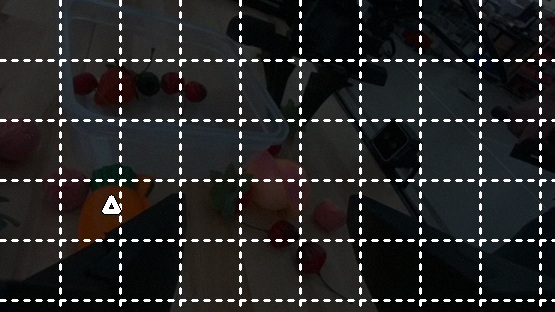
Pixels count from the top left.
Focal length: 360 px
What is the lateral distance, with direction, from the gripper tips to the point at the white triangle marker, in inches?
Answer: 3.2 to the left
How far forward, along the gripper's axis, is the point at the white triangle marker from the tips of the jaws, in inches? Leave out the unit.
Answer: 3.2
